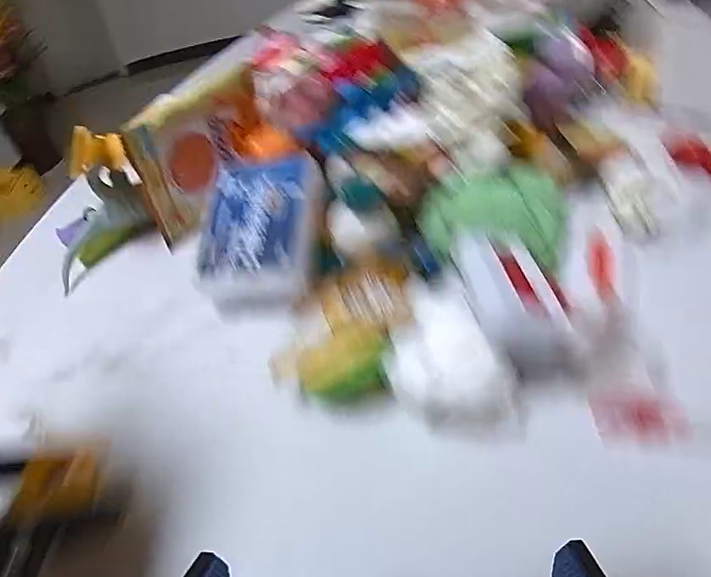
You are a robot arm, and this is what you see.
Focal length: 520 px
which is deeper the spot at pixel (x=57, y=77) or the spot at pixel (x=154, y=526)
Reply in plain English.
Looks like the spot at pixel (x=57, y=77).
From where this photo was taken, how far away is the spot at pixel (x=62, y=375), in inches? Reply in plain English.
I'd estimate 11.2 inches.
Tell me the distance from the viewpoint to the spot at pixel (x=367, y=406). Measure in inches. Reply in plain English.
Looks like 9.1 inches.
